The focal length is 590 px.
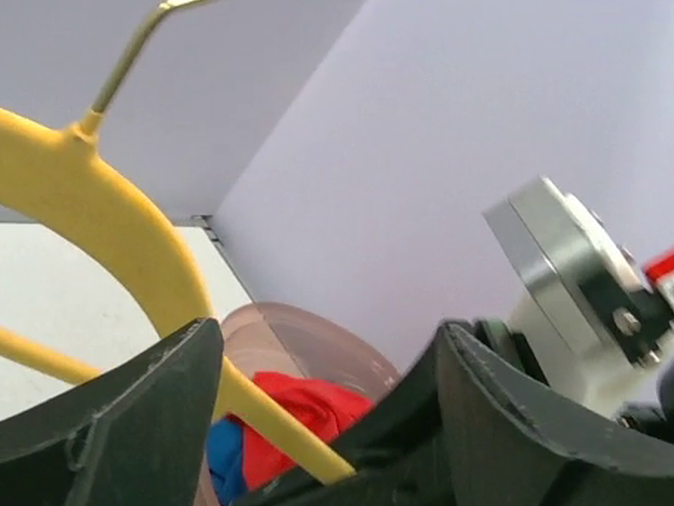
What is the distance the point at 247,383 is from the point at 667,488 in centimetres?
14.9

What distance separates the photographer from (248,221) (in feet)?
3.479

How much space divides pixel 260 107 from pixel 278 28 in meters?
0.145

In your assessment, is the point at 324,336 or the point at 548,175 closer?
the point at 548,175

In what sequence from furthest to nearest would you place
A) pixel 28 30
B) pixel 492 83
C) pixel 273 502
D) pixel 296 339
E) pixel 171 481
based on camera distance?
pixel 296 339 → pixel 492 83 → pixel 28 30 → pixel 273 502 → pixel 171 481

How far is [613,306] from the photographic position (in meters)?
0.152

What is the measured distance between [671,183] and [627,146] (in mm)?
68

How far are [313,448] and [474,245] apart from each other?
2.139ft

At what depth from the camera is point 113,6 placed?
2.216ft

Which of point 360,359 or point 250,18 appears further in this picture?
point 360,359

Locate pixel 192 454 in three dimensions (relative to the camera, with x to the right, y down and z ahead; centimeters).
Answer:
(-3.1, 4.3, 12.3)

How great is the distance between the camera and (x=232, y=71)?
85.7cm

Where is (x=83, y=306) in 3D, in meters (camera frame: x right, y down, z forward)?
(-0.328, 0.069, 0.757)

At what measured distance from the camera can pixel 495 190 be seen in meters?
0.798

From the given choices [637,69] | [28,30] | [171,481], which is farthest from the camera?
[637,69]

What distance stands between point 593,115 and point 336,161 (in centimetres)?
39.0

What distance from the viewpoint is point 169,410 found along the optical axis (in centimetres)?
10.8

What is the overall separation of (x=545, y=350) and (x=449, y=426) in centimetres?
7.6

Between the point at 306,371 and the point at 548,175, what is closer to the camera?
the point at 548,175

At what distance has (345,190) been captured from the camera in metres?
0.937

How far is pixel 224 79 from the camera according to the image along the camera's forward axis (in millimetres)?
858

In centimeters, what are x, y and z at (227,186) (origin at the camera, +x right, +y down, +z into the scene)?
(-19.7, -12.1, 106.5)

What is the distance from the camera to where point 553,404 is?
0.293 ft
